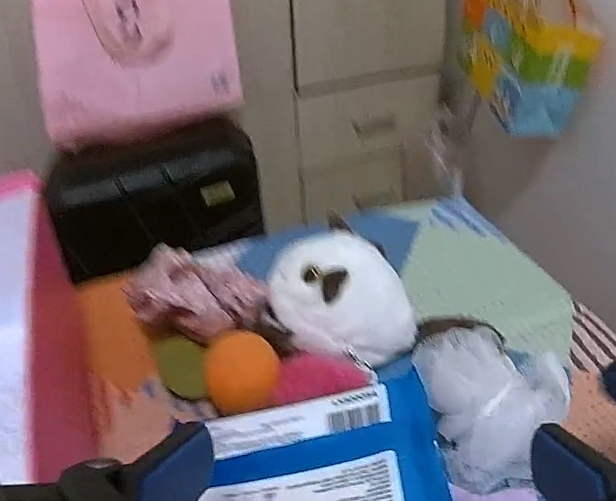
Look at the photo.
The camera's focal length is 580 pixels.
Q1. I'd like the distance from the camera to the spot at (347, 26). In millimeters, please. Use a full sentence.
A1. The camera sees the spot at (347, 26) at a depth of 1083 mm.

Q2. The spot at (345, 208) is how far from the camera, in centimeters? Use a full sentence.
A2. The camera is separated from the spot at (345, 208) by 132.8 cm.

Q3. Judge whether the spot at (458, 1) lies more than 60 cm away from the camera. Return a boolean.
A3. true

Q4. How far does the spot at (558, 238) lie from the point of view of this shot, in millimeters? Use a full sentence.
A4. From the lens, the spot at (558, 238) is about 991 mm away.

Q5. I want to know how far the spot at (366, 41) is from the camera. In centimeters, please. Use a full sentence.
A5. The distance between the lens and the spot at (366, 41) is 111.7 cm.

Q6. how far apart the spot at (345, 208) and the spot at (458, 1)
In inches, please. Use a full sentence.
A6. Measured point to point, the spot at (345, 208) and the spot at (458, 1) are 20.7 in apart.

